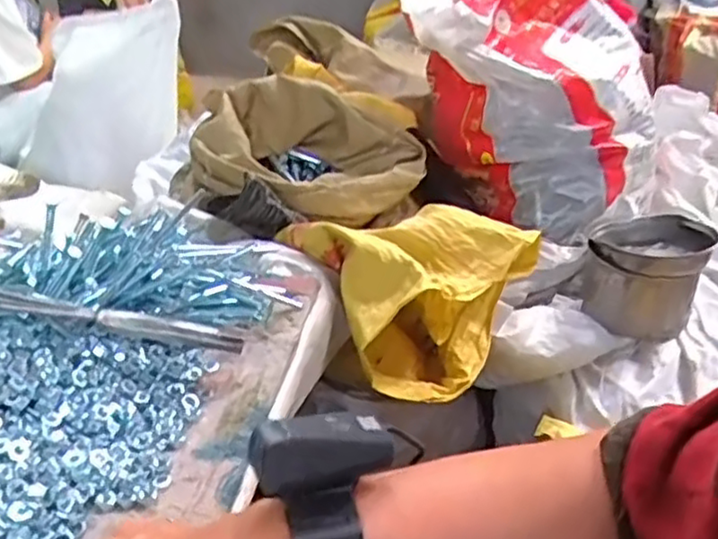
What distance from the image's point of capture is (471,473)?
36.8 cm

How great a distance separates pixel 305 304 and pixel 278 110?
0.380 metres

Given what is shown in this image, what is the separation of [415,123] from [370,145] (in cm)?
19.3

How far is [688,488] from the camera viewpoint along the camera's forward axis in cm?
29.4

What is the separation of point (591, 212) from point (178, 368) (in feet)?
2.085

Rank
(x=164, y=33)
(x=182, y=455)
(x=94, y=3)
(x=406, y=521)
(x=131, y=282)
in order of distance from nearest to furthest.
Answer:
(x=406, y=521) → (x=182, y=455) → (x=131, y=282) → (x=164, y=33) → (x=94, y=3)

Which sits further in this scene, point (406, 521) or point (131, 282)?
point (131, 282)

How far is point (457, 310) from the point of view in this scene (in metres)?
0.742

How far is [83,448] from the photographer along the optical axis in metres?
0.497

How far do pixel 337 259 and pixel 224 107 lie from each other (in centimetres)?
30.9

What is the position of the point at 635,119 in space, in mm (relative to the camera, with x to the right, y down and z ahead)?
(394, -214, 985)

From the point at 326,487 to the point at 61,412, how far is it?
0.270 m

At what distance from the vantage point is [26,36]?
1.526m

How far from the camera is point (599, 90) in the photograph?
0.940 meters

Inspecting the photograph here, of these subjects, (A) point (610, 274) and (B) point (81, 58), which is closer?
(A) point (610, 274)

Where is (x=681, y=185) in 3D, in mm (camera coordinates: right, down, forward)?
(510, -133, 1092)

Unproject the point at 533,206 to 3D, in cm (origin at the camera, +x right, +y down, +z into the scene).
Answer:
(24.5, -8.9, 97.2)

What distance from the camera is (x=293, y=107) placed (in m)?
0.939

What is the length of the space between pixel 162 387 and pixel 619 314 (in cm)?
57.5

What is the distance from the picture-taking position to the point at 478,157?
1009 millimetres

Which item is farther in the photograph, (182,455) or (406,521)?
(182,455)

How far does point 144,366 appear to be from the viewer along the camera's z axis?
0.572 metres

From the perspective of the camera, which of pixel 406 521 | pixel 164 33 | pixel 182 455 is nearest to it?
pixel 406 521
